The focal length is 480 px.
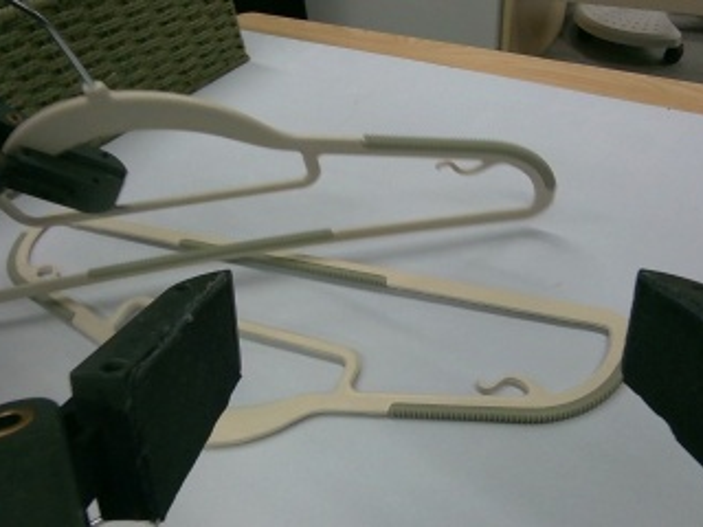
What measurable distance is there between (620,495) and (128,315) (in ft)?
0.91

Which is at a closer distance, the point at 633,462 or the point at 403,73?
the point at 633,462

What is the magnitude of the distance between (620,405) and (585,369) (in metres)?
0.02

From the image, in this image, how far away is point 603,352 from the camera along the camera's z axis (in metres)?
0.23

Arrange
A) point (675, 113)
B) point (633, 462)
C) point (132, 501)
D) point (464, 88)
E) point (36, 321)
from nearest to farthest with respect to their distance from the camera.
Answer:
point (132, 501)
point (633, 462)
point (36, 321)
point (675, 113)
point (464, 88)

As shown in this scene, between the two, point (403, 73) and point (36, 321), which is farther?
point (403, 73)

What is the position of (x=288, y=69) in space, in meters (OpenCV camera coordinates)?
(-0.065, -0.208, 0.515)

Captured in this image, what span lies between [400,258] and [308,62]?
1.044ft

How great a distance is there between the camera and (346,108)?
1.438ft

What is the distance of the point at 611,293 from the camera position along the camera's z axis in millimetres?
253

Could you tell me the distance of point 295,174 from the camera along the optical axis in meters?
0.38

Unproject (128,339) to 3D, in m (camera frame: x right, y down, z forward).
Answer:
(-0.033, 0.011, 0.074)

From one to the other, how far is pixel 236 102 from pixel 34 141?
0.28m

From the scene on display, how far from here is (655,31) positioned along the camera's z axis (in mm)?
1526

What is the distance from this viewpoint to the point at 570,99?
394 millimetres

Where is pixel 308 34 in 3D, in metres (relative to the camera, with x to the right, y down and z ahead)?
(-0.052, -0.287, 0.600)

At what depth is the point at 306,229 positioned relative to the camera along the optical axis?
1.085 feet

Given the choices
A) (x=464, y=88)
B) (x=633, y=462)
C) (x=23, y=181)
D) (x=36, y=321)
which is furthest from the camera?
(x=464, y=88)

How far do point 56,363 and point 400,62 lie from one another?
39.9cm

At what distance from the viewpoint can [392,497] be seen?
0.20 m

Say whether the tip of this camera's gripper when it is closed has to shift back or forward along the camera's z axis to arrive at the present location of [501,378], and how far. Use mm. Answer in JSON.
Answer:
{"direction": "forward", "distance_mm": 115}

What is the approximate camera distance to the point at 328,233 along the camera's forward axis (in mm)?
319

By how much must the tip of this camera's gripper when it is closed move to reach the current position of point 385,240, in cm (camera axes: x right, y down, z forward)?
(0.5, -2.1, 19.9)

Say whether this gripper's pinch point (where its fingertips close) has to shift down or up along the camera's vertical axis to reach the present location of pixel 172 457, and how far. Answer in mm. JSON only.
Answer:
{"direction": "down", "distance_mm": 23}

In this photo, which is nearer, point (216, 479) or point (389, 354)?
point (216, 479)

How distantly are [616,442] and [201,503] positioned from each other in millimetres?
183

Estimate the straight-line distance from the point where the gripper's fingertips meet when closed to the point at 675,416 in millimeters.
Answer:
55
